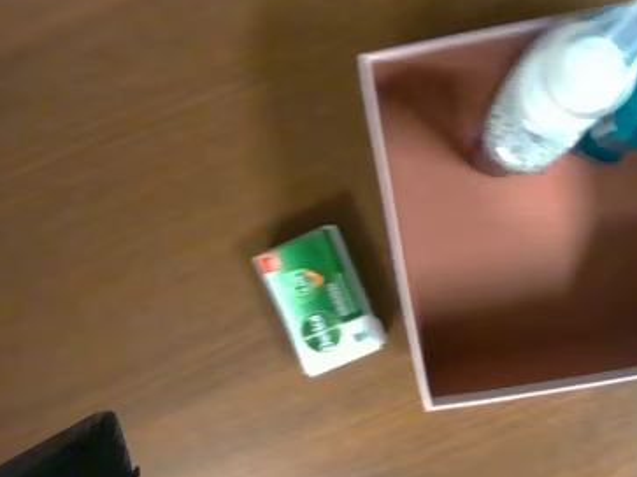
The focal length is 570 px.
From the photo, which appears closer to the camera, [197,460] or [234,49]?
[234,49]

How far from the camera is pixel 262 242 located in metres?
0.408

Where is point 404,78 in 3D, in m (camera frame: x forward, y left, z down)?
(0.338, -0.052, -0.096)

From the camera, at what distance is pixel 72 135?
42.8 cm

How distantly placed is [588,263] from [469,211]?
0.088 m

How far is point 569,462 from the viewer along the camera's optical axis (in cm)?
37.6

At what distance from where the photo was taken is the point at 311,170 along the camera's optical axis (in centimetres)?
39.6

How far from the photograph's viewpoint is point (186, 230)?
1.370 feet

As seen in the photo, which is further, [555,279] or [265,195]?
[265,195]

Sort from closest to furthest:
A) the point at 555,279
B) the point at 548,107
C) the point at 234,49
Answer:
the point at 548,107 < the point at 555,279 < the point at 234,49

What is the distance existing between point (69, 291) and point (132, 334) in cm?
5.4

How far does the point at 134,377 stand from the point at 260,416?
95 mm

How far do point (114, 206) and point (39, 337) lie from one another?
0.370ft

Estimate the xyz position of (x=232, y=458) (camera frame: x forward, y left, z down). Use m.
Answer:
(0.425, 0.060, 0.159)

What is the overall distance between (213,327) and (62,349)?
113mm

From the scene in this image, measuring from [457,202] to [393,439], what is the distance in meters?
0.173

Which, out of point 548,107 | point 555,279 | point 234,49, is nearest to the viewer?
point 548,107

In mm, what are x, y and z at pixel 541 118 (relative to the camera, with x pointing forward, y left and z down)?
(243, -100, -54)

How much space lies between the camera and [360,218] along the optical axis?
0.392m

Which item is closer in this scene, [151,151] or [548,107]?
[548,107]

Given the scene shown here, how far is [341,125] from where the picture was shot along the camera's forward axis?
39.0 cm

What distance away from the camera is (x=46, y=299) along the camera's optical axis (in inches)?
17.43

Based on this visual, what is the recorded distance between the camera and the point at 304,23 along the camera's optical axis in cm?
38.9
